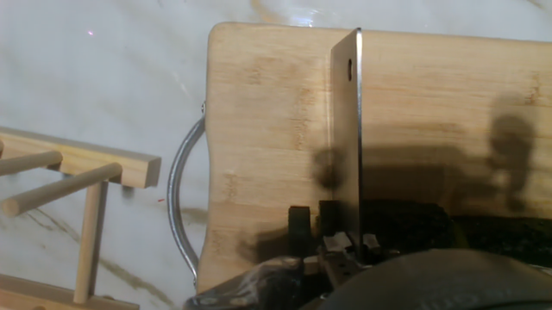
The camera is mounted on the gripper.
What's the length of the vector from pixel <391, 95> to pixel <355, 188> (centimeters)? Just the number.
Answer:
10.2
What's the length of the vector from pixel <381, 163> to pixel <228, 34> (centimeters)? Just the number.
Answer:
12.7
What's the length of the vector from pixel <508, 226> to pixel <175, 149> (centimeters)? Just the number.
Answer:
22.0
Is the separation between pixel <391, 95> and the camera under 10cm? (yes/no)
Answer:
No.
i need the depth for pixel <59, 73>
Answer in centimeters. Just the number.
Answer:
27.7
